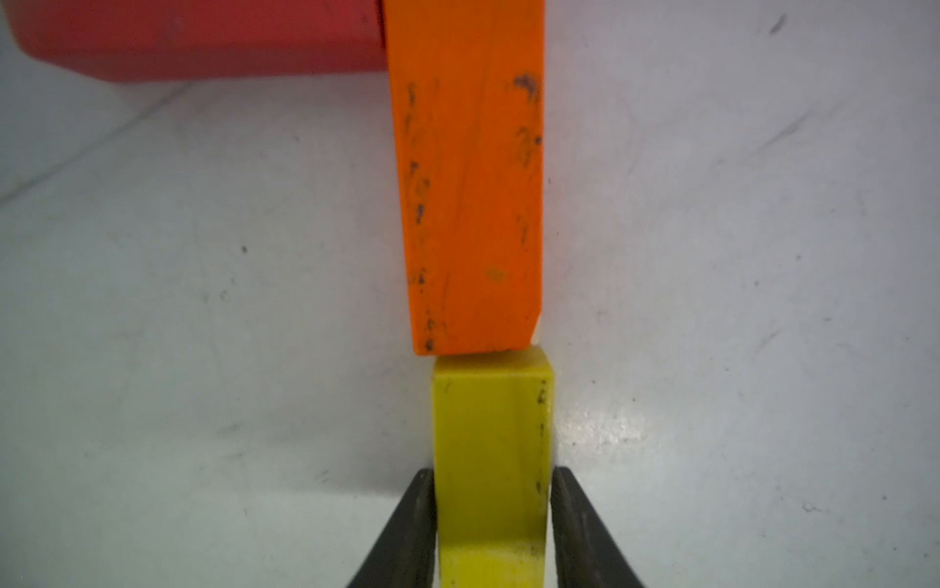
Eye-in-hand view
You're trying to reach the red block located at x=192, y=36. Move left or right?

left

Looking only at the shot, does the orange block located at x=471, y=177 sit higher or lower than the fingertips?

higher

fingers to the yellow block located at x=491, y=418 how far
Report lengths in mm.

33 millimetres

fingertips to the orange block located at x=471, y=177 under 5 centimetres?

no

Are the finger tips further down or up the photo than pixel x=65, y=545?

up

